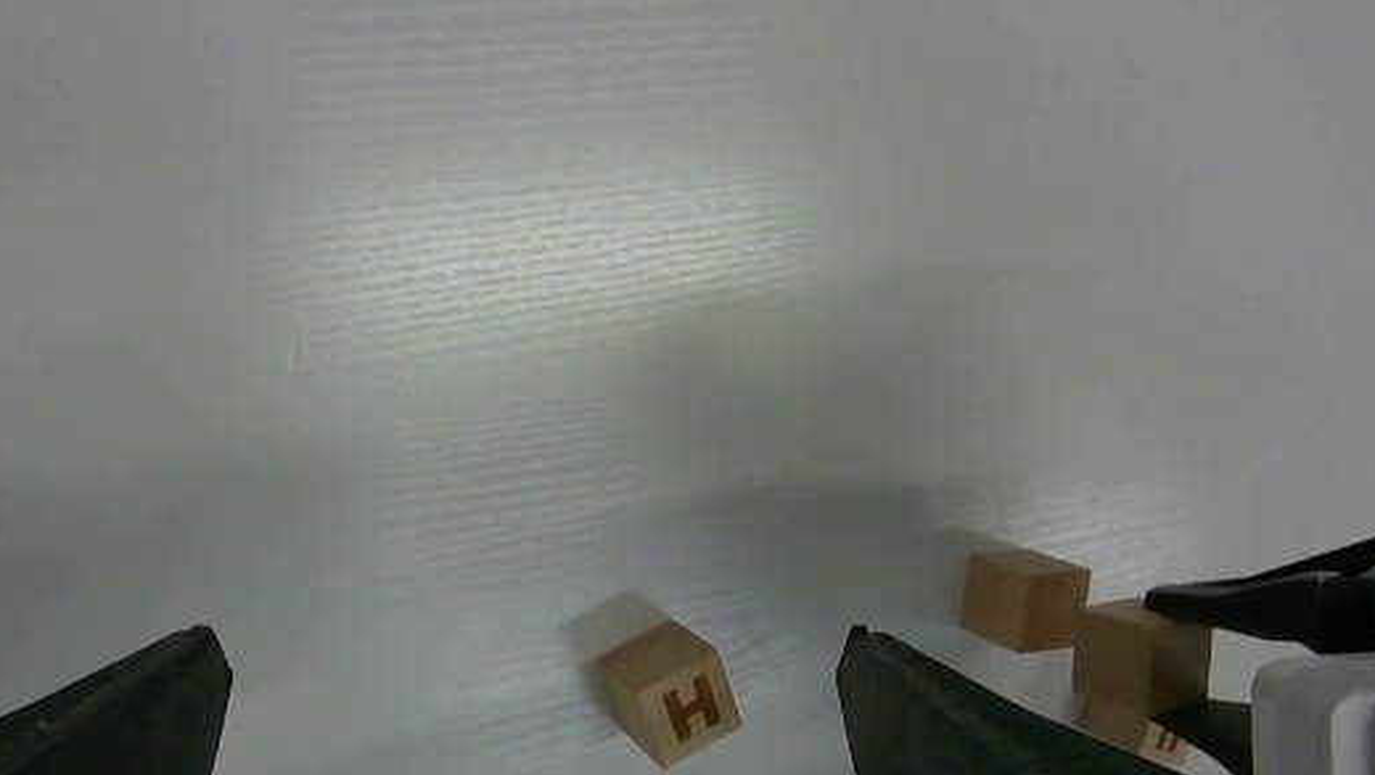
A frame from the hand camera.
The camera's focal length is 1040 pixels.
### Give me the width of the small light-brown wooden cube @ 665,681, please. Measure in cm.
about 3.8 centimeters

### distance the small light-brown wooden cube @ 665,681 and the plain wood block @ 1140,662
Measure in cm.
about 15.5 centimeters

